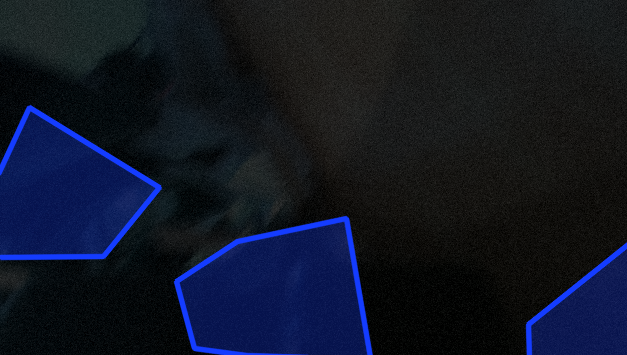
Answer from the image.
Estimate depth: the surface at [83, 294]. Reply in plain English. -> Around 33mm.
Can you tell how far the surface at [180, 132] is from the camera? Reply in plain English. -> That's 147mm.
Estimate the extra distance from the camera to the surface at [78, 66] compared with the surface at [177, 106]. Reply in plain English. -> 689mm.
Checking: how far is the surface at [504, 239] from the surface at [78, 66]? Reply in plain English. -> Somewhere around 1071mm.
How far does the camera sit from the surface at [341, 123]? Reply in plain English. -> Around 86mm.
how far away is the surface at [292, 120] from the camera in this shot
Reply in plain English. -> That's 132mm.
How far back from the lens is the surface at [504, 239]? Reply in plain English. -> The depth is 48mm.
